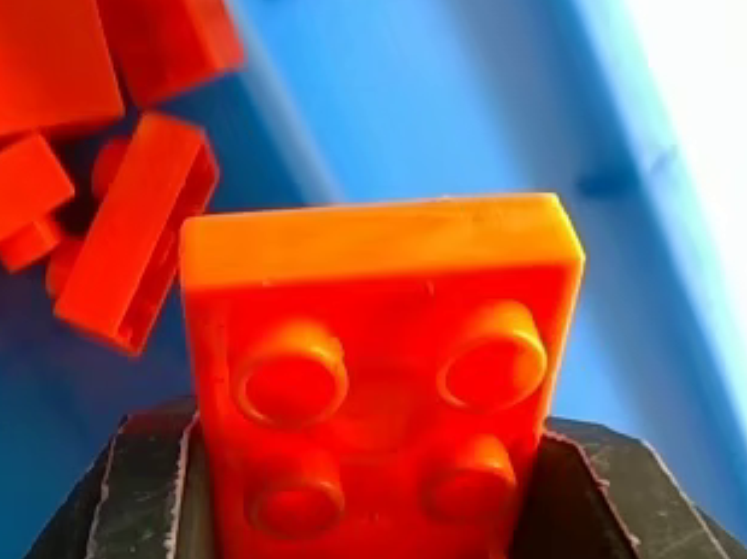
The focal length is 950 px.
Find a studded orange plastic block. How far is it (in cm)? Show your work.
Position in the image: (379, 415)
Endpoints: (211, 455), (535, 433)
Span in the image = √((535 - 211)² + (455 - 433)²) = 325 px
Real span ≈ 2.9 cm
Distance = focal length · real span / span in the image = 950 · 2.9 / 325 = 8.5 cm
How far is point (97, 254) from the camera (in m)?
0.129
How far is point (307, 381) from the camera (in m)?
0.077
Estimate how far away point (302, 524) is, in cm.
9.0
